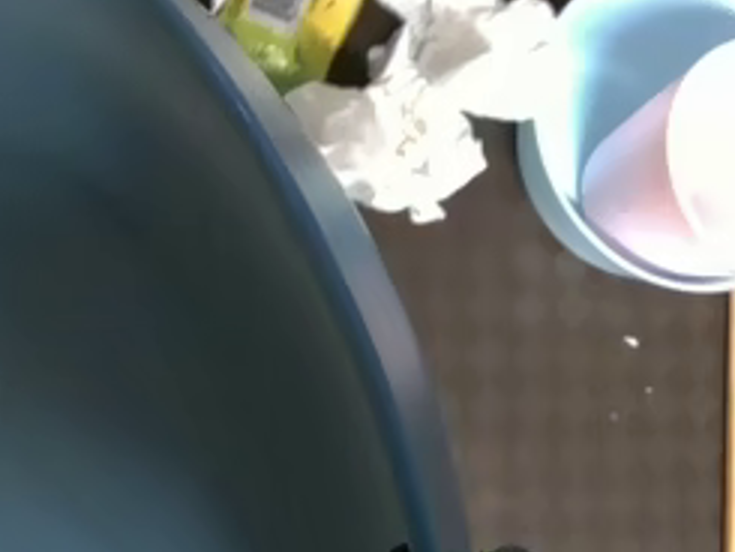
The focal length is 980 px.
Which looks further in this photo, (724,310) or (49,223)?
(724,310)

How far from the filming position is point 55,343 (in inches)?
5.32

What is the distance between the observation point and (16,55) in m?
0.122

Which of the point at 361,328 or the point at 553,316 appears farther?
the point at 553,316

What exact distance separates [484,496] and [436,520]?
0.904 feet

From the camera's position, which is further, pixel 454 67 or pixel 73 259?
pixel 454 67

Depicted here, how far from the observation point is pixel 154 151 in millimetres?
116

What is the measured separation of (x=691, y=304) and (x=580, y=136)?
80mm

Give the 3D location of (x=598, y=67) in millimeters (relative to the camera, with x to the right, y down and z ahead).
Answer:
(88, -79, 363)

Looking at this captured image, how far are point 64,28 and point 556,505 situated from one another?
0.281 metres

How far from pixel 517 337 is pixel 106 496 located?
0.240 m

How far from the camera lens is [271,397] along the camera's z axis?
115mm

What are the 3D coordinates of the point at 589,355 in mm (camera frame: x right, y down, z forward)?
(84, 30, 361)

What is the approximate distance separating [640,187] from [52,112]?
214 millimetres

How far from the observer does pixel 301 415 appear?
0.370ft

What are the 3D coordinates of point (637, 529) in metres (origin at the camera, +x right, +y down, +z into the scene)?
(0.100, 0.094, 0.356)

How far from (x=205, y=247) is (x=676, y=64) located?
300 millimetres

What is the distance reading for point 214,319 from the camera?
0.118 meters

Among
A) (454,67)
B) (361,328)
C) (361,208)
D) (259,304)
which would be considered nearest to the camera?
(361,328)

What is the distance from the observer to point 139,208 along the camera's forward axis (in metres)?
0.121

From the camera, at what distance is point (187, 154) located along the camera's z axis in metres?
0.112

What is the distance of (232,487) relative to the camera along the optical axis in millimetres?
123

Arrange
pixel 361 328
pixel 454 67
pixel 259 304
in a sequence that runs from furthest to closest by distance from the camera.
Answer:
pixel 454 67 > pixel 259 304 > pixel 361 328
